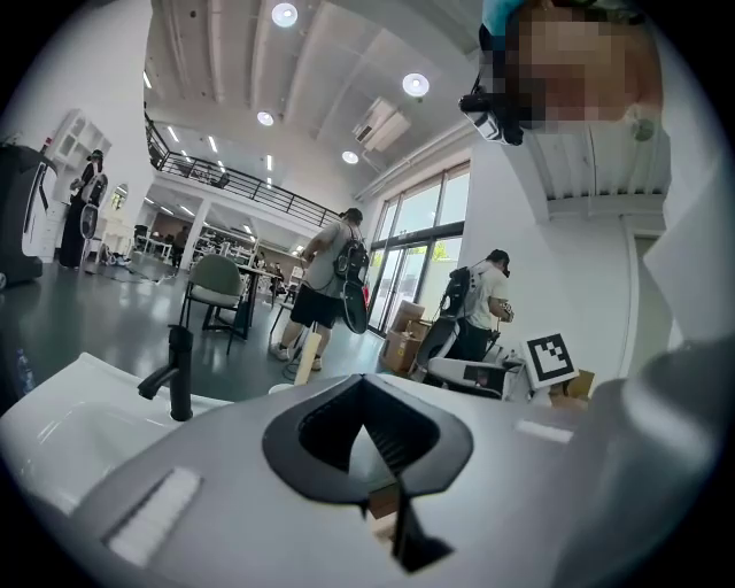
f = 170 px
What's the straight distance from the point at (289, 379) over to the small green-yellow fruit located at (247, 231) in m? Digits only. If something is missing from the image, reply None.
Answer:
None
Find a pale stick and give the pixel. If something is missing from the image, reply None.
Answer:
(306, 362)
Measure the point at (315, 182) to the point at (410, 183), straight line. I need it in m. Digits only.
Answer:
3.49
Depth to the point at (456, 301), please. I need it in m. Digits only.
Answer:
1.31
